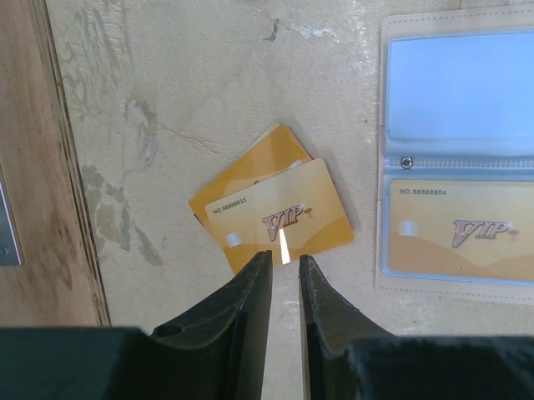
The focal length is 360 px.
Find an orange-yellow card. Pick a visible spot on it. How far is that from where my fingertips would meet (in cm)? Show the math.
Where the fingertips would meet: at (284, 262), depth ~ 14.8 cm
Orange-yellow card: at (282, 217), depth ~ 22.3 cm
Forward = object depth - fingertip depth = 22.3 - 14.8 = 7.5 cm
Right of the fingertips ~ -0.6 cm
Down from the fingertips ~ -1.6 cm
Total distance = sqrt(forward**2 + right**2 + down**2) = sqrt(7.5**2 + (-0.6)**2 + (-1.6)**2) = 7.7 cm
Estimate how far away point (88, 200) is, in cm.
26.9
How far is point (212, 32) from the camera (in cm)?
22.1
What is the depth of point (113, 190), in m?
0.262
